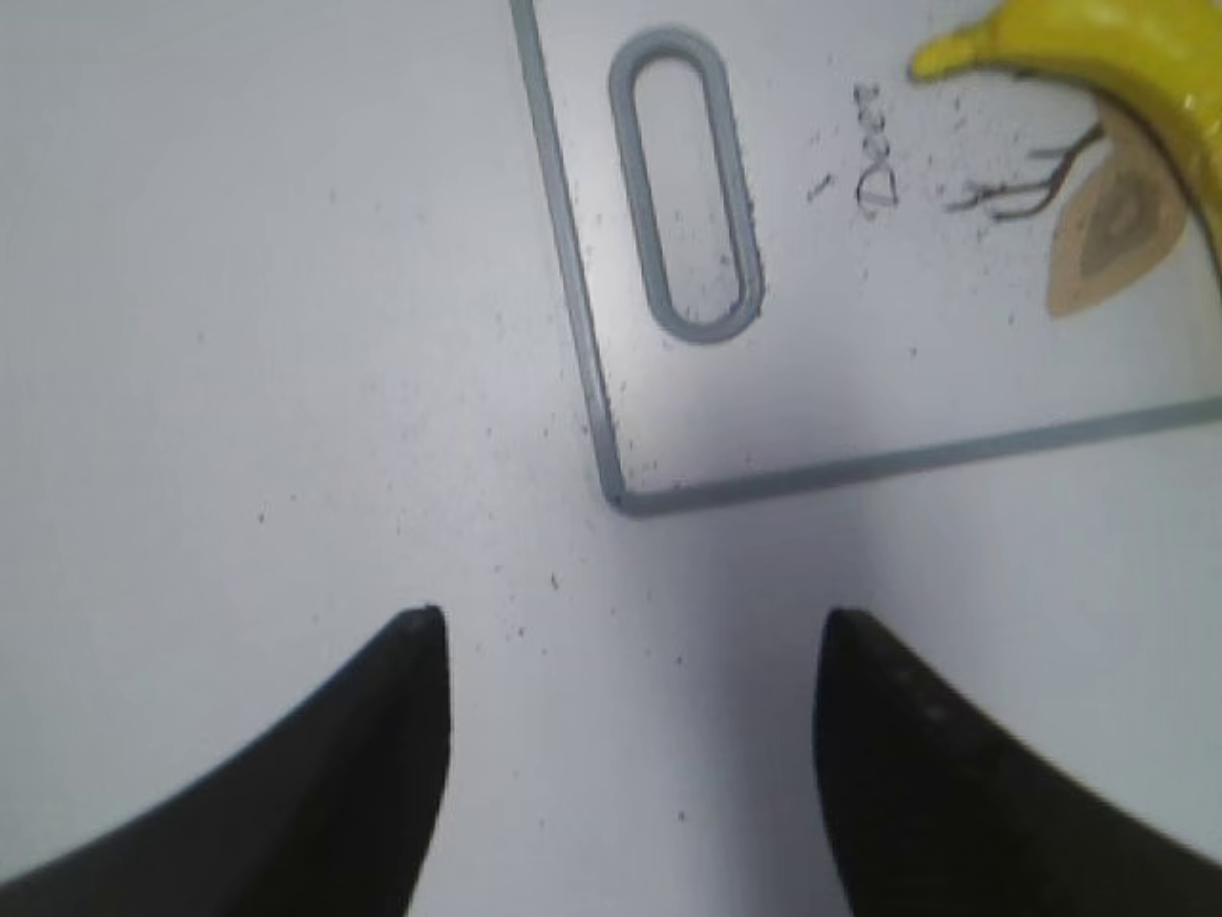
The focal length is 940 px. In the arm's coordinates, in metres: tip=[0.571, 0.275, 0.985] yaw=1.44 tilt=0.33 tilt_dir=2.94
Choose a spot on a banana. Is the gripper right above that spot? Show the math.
Banana: at (1152, 52)
Spot straight below the gripper: (605, 504)
Offset right in the picture ~ 0.162 m
Offset up in the picture ~ 0.142 m
Picture right, in the arm's axes = (cos(yaw), sin(yaw)) = (cos(1.44), sin(1.44)) = (0.130, 0.991)
Picture up, in the arm's axes = (-sin(yaw), cos(yaw)) = (-0.991, 0.130)
Move = offset right * picture right + offset up * picture up = 0.162 * (0.130, 0.991) + 0.142 * (-0.991, 0.130) = (-0.120, 0.179) m
Goal = tip + move = (0.571, 0.275) + (-0.120, 0.179) = (0.451, 0.454) m
Length of the move = sqrt((-0.120)**2 + 0.179**2) = 0.216 m
Lined up (within 0.02 m)? 0.216 >= 0.02, so no
